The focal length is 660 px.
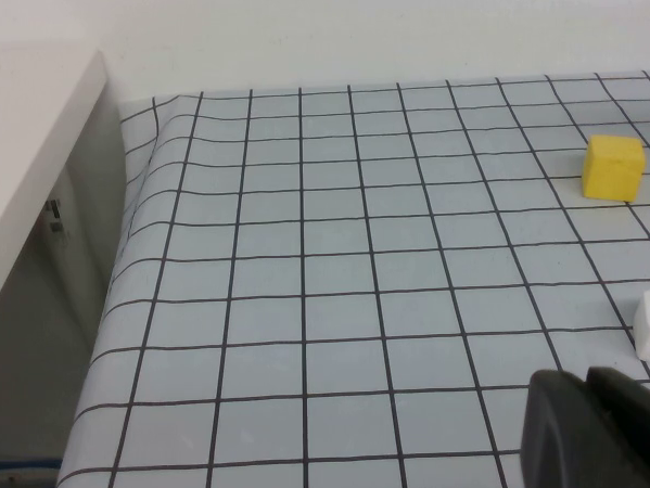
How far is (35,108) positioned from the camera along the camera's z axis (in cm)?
54.4

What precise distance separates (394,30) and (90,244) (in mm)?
411

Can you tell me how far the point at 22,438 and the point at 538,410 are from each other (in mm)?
886

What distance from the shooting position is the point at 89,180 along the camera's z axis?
0.72 meters

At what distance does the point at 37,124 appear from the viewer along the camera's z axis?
0.52 metres

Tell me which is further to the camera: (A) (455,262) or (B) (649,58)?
(B) (649,58)

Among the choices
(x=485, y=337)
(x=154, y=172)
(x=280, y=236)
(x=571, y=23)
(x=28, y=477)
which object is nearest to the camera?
(x=485, y=337)

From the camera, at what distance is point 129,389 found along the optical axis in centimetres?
38.6

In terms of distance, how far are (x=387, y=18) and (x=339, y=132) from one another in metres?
0.13

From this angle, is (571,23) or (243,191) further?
(571,23)

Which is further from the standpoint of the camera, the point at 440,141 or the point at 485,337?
the point at 440,141

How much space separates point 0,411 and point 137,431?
1.796 feet

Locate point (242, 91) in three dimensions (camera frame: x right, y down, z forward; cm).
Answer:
(-8.6, -15.9, 69.0)

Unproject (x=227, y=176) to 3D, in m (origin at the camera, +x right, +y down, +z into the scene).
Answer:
(-0.083, -0.058, 0.565)

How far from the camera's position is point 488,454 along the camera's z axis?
0.35m

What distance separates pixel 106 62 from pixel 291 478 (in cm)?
48.1

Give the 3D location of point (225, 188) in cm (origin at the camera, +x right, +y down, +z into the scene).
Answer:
(-8.3, -4.7, 55.0)

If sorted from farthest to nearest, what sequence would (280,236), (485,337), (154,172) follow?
(154,172) > (280,236) > (485,337)

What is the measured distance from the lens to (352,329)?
1.381ft

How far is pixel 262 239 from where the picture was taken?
49.6 cm

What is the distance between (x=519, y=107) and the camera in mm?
644

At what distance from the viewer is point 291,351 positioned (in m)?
0.41

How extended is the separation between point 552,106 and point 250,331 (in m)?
0.40
